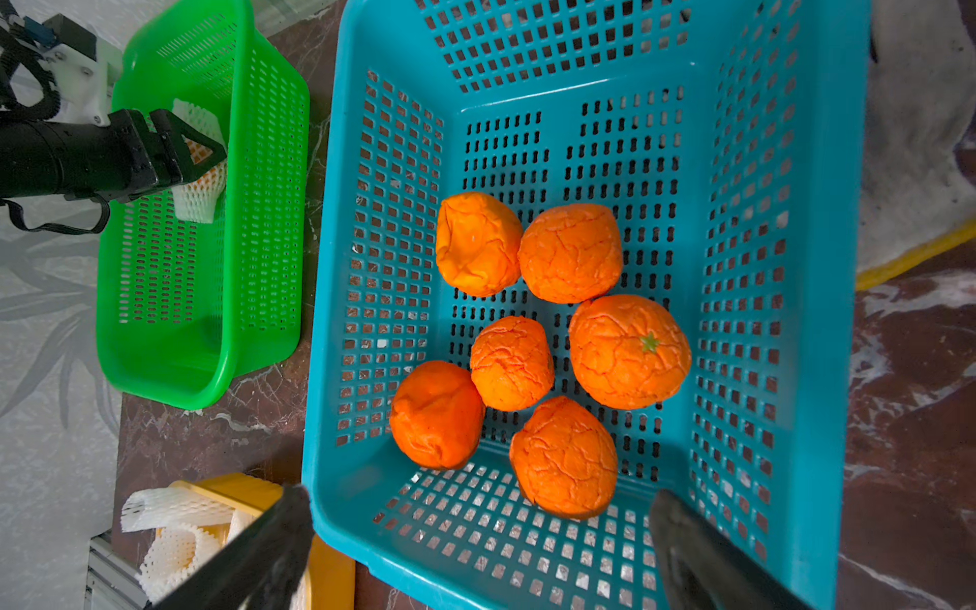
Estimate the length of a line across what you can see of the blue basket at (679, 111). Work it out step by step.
True size ≈ 26.1 cm
Edge pixels: (318, 284), (851, 316)
Size in the image = sqrt((851 - 318)^2 + (316 - 284)^2) = 534 px
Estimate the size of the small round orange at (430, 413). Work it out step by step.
True size ≈ 6.4 cm
Edge pixels: (392, 406), (482, 423)
Size in the image = sqrt((482 - 392)^2 + (423 - 406)^2) = 92 px
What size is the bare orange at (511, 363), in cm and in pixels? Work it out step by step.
True size ≈ 5.4 cm
Edge pixels: (471, 373), (550, 354)
Size in the image = sqrt((550 - 471)^2 + (373 - 354)^2) = 81 px
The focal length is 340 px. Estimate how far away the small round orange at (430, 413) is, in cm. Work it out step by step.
Distance from the camera = focal length * true size / size in the image = 340 * 6.4 / 92 = 23.7 cm
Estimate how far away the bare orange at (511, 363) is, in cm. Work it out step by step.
Distance from the camera = focal length * true size / size in the image = 340 * 5.4 / 81 = 22.7 cm
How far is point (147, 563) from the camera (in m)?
0.32
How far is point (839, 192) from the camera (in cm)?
12.0
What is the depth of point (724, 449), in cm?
17.2
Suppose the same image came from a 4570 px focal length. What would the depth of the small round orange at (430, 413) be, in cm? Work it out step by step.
Distance from the camera = focal length * true size / size in the image = 4570 * 6.4 / 92 = 317.9 cm
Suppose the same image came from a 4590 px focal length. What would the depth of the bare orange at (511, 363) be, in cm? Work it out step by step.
Distance from the camera = focal length * true size / size in the image = 4590 * 5.4 / 81 = 306.0 cm
